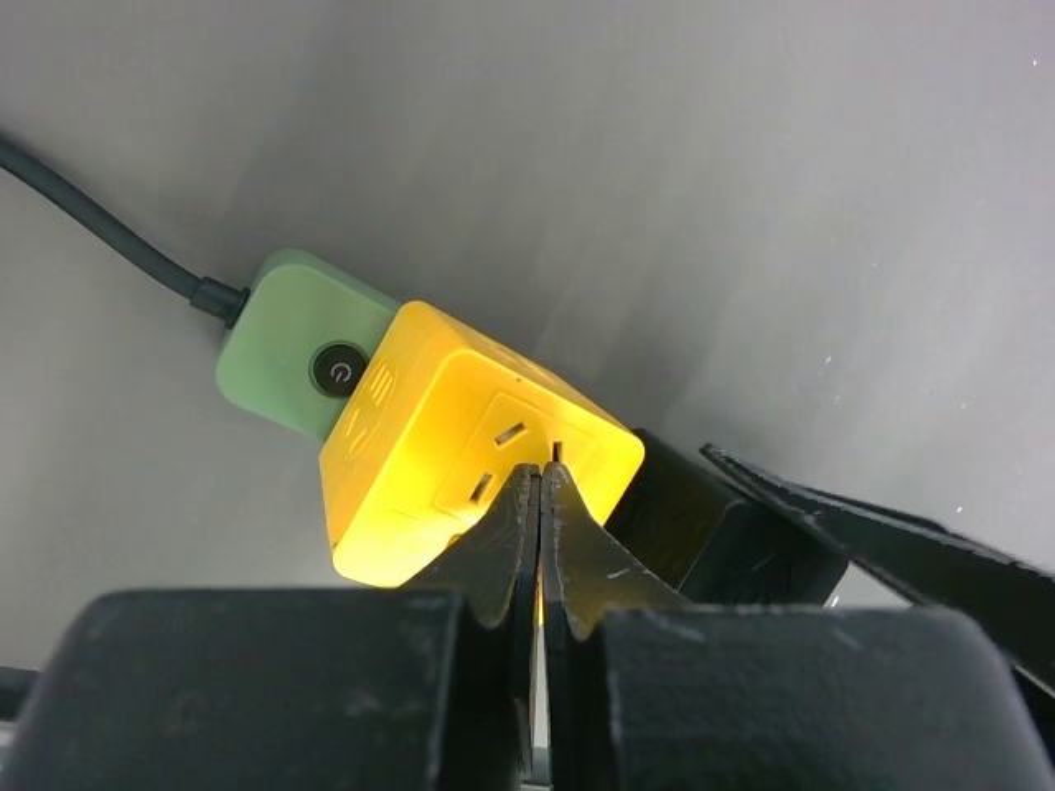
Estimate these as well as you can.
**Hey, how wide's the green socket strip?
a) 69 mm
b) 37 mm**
b

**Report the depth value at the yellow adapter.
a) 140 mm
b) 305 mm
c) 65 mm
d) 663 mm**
a

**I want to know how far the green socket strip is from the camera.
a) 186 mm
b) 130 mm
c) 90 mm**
a

